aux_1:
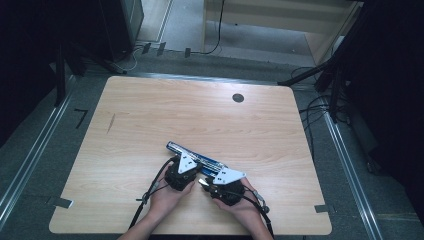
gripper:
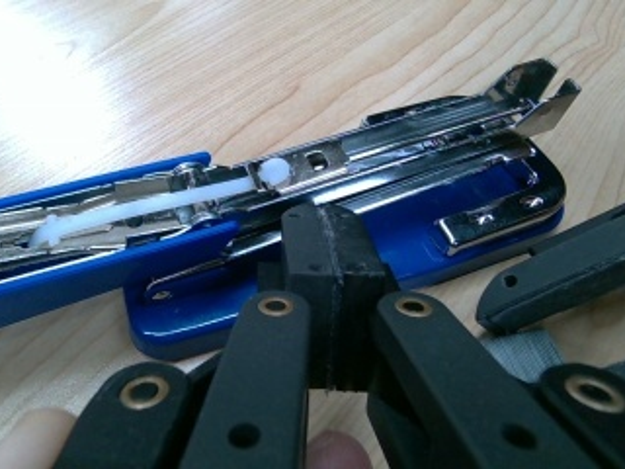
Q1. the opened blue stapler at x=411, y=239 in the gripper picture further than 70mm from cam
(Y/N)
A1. Y

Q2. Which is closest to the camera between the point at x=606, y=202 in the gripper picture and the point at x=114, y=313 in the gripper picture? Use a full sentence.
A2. Measured from the camera, the closer of the point at x=606, y=202 in the gripper picture and the point at x=114, y=313 in the gripper picture is the point at x=114, y=313 in the gripper picture.

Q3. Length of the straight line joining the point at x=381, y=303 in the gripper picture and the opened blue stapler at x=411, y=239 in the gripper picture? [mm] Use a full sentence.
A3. The 3D distance between the point at x=381, y=303 in the gripper picture and the opened blue stapler at x=411, y=239 in the gripper picture comes to 54mm.

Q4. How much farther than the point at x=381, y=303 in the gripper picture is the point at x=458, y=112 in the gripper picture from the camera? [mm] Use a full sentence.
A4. The extra depth of the point at x=458, y=112 in the gripper picture over the point at x=381, y=303 in the gripper picture is 56mm.

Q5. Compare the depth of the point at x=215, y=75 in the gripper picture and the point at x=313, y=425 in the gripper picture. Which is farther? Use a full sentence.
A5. Of the point at x=215, y=75 in the gripper picture and the point at x=313, y=425 in the gripper picture, the more distant from the viewpoint is the point at x=215, y=75 in the gripper picture.

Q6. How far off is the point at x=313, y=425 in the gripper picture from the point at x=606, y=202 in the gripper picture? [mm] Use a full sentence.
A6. The straight-line distance between the point at x=606, y=202 in the gripper picture and the point at x=313, y=425 in the gripper picture is 125mm.

